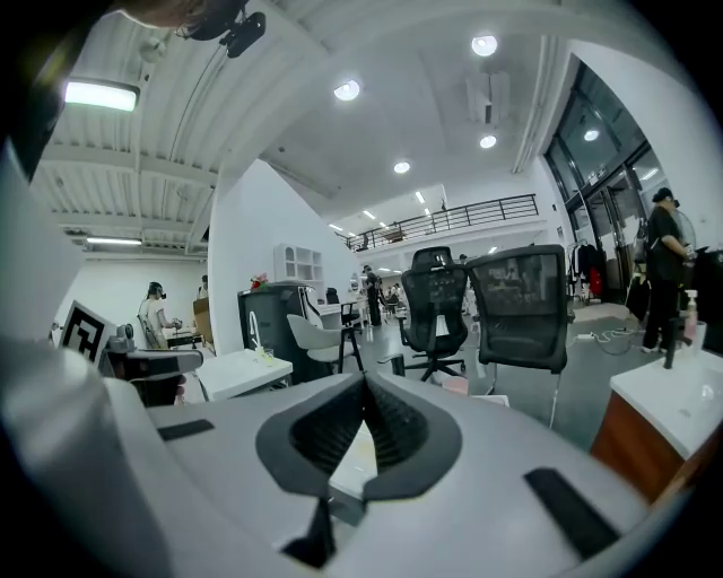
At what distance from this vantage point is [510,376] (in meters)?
1.132

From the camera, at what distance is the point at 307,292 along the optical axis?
1.702m

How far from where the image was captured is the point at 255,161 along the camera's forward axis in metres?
2.461

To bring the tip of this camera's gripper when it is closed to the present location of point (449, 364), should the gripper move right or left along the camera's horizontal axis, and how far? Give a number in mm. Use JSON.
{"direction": "right", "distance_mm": 810}

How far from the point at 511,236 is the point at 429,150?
3989mm

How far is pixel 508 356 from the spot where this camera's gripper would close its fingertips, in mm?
1048

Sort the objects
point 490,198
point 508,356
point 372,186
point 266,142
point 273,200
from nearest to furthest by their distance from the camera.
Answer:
point 508,356
point 266,142
point 273,200
point 490,198
point 372,186

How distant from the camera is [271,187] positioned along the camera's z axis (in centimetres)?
279.9

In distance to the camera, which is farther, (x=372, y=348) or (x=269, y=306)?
(x=372, y=348)

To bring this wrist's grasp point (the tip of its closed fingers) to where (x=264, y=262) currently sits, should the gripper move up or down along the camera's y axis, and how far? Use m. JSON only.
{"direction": "up", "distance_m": 0.488}

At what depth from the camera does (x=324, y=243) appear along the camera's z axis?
4028 millimetres

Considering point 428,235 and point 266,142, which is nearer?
point 266,142

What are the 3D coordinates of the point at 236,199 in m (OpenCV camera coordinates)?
(-1.390, -0.957, 1.447)

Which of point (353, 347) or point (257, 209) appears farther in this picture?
point (257, 209)

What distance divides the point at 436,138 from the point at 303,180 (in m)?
5.132

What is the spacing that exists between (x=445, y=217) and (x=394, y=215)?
236.6 centimetres

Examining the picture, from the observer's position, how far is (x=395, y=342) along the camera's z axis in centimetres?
284.4

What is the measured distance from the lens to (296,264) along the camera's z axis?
2952 millimetres

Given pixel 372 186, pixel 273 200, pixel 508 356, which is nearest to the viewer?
pixel 508 356

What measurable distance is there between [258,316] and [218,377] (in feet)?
2.342

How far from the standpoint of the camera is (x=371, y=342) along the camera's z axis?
300.9 cm

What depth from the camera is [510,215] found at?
4499 millimetres

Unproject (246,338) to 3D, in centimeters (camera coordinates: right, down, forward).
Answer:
(-119.7, 50.1, 147.1)

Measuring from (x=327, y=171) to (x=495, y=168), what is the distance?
628.1 centimetres

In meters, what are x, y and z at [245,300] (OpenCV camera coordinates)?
(-1.198, 0.125, 1.488)

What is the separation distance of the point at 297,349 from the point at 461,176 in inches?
289.81

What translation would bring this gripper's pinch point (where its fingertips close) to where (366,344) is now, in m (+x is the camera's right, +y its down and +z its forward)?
(0.014, 0.945, 2.805)
